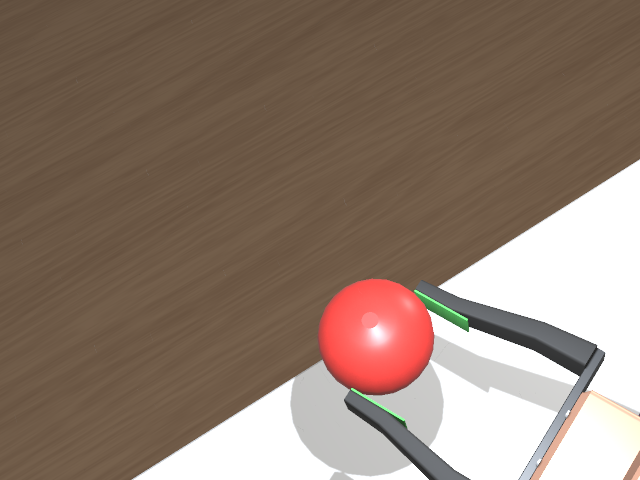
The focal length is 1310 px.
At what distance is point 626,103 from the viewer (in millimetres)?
2243

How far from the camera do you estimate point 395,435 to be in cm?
78.7

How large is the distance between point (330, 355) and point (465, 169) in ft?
4.600

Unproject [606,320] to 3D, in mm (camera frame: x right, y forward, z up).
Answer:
(246, 1127, -69)

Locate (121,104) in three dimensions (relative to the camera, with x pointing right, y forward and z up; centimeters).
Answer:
(-33.7, 223.3, 23.0)

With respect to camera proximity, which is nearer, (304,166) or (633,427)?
(633,427)

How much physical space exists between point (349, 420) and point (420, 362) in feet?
0.951

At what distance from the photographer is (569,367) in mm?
805

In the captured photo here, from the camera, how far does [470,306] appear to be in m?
0.810

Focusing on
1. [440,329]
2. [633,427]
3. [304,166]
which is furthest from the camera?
[304,166]

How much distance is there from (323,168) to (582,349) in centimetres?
140.0

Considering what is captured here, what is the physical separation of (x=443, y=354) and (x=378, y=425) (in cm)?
32.4

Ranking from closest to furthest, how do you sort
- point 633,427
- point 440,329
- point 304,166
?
point 633,427
point 440,329
point 304,166

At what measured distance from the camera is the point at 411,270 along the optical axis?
2.067 metres

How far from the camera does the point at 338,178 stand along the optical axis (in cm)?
215.7

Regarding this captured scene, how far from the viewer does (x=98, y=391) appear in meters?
1.953

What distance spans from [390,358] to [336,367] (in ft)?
0.116

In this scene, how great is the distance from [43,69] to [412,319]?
1.608 meters

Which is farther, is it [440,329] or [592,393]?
[440,329]

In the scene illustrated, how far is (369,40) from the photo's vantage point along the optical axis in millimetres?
2311

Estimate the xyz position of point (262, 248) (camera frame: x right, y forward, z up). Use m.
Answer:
(-0.091, 2.086, -0.013)

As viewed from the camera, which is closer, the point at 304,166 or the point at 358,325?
the point at 358,325

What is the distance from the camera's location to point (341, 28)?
232.5 cm
